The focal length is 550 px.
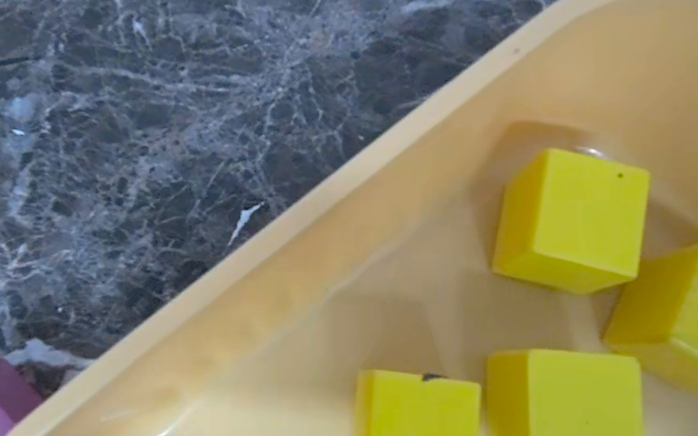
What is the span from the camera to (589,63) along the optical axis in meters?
0.168

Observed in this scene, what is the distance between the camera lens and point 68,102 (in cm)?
19.1

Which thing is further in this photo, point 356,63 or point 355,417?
point 356,63

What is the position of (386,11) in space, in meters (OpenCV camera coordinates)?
(0.011, -0.070, 0.214)

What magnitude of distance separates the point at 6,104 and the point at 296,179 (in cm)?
11.1

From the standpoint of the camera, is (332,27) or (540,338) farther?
(332,27)

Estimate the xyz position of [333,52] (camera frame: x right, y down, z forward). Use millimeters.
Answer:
(-8, -56, 208)

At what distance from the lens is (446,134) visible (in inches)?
5.93

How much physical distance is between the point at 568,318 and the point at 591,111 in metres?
0.062

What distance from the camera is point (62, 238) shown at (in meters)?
0.179

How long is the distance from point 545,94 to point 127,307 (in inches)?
5.78

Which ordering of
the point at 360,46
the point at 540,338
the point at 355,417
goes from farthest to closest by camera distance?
the point at 360,46 → the point at 540,338 → the point at 355,417

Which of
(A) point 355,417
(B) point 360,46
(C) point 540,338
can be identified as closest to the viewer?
(A) point 355,417

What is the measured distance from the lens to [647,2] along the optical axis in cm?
15.0

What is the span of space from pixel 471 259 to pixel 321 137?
65mm

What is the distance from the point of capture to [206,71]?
20.0 centimetres

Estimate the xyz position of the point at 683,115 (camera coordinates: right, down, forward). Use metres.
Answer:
(0.092, -0.026, 0.179)

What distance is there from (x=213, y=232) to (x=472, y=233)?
88 mm

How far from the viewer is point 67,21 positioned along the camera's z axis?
0.649 feet

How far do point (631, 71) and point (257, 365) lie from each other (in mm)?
134

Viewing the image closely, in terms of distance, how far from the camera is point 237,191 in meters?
0.191

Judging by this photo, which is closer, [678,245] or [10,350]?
[10,350]

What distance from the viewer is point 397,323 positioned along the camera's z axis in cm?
18.4
